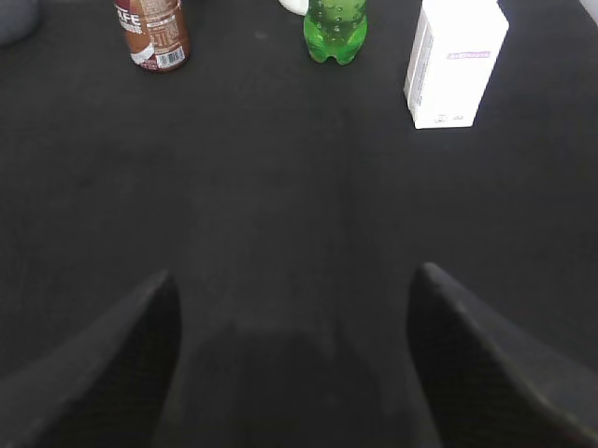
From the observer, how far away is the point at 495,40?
32.2cm

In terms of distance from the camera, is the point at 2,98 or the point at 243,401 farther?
the point at 2,98

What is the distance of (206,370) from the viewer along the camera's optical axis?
0.262 meters

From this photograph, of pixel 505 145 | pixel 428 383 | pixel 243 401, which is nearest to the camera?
pixel 428 383

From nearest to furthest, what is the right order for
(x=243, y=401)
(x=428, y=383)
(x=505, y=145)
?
(x=428, y=383) < (x=243, y=401) < (x=505, y=145)

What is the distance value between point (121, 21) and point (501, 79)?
0.331 meters

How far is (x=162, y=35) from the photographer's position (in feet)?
1.302

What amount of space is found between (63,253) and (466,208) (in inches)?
10.94

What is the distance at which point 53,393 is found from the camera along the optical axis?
0.069 m

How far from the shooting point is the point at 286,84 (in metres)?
0.410

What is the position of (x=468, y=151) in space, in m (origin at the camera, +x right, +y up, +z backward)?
(0.129, 0.043, -0.354)

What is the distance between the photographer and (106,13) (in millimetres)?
487

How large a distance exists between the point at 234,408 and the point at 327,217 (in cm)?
13.6

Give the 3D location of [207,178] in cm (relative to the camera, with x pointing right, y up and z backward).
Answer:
(-7.0, 2.1, -34.6)

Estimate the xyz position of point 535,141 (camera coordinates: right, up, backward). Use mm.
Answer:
(182, 51, -359)

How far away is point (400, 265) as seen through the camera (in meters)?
0.297

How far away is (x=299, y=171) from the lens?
1.141 feet

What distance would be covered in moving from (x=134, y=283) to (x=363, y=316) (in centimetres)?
14.7

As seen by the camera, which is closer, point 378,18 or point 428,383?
point 428,383

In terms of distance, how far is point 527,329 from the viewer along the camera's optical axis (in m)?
0.270

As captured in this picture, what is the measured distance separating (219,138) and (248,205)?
0.074m

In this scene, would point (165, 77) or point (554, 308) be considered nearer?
point (554, 308)

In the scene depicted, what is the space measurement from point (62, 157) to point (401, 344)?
0.290m
